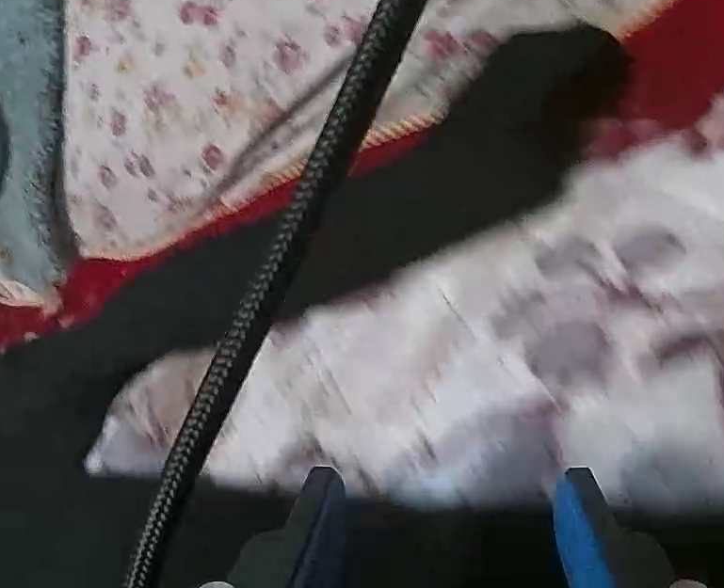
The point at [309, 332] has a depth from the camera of two hundred sixty-nine millimetres.
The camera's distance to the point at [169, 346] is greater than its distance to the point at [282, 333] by fifty-four millimetres.
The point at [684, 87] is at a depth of two hundred sixty-one millimetres.
